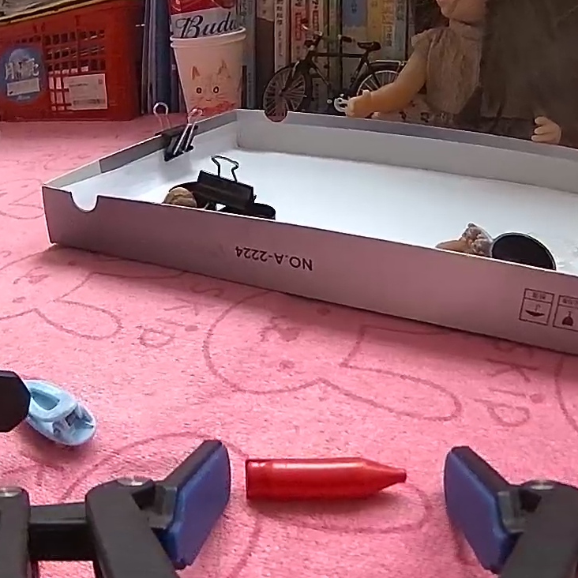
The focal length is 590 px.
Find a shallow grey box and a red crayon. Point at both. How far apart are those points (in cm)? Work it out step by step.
Shallow grey box: pixel (349, 276), depth ≈ 25.2 cm
Red crayon: pixel (321, 478), depth ≈ 16.3 cm
Gap in the image plane ≈ 6.3 cm
Depth gap = 25.2 - 16.3 = 8.9 cm
Total distance = √(gap in the image plane² + depth gap²) = √(6.3² + 8.9²) = 10.9 cm
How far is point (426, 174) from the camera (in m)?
0.434
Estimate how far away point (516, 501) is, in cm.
9.3
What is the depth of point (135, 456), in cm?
17.7
